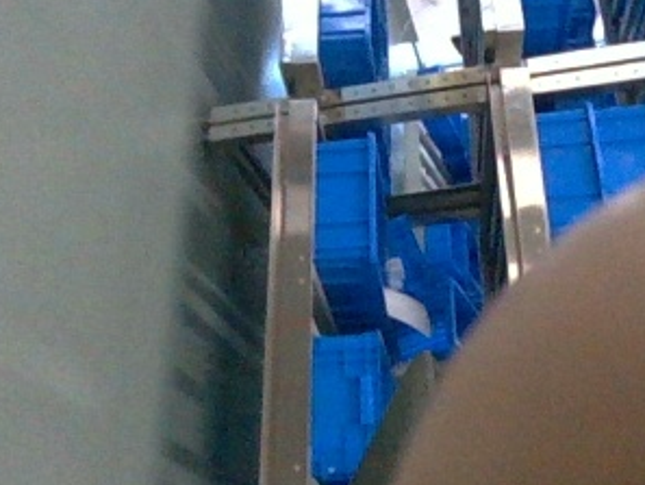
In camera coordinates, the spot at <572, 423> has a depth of 6.2 centimetres.
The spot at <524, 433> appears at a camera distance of 6.5 centimetres.
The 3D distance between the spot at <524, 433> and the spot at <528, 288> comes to 1.5 centimetres.
